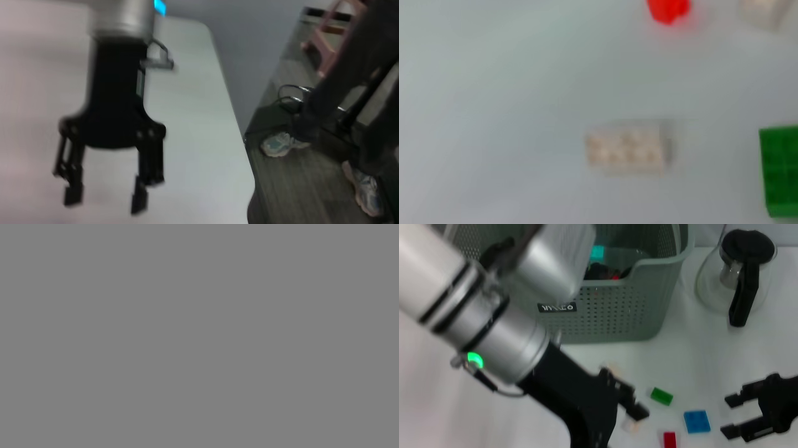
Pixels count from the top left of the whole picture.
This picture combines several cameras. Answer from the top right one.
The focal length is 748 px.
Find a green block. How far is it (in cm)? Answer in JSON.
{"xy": [787, 170], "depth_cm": 26.9}
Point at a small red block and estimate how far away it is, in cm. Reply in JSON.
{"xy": [668, 0], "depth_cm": 33.4}
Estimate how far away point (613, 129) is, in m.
0.314
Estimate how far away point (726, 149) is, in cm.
29.3
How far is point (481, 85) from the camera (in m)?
0.359
